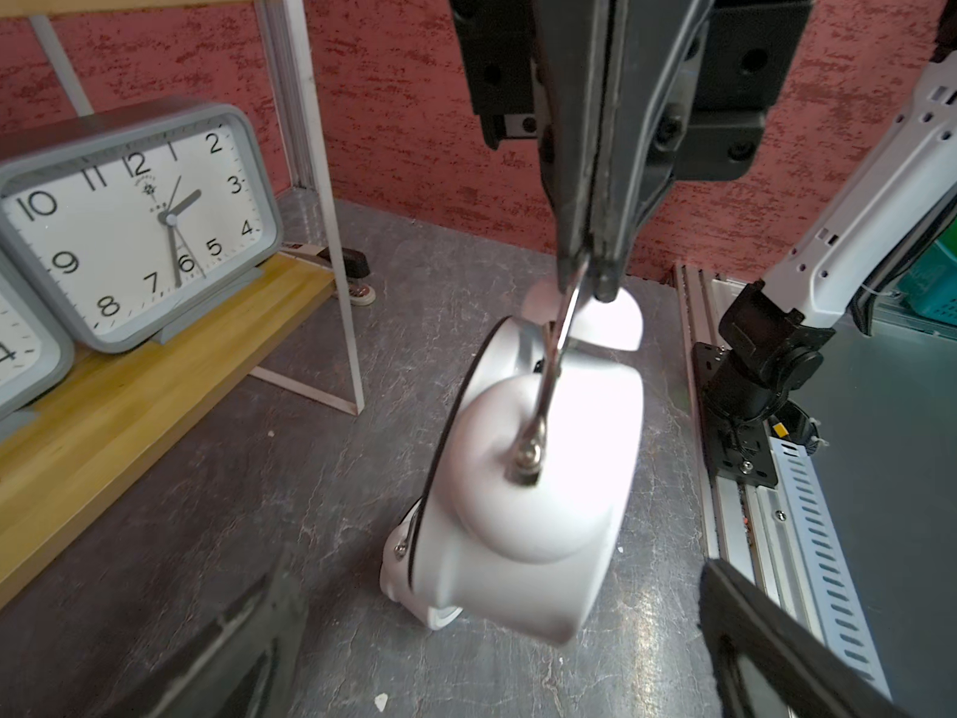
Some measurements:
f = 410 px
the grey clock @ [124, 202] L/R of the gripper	left
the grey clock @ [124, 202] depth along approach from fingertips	18 centimeters
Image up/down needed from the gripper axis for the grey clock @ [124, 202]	up
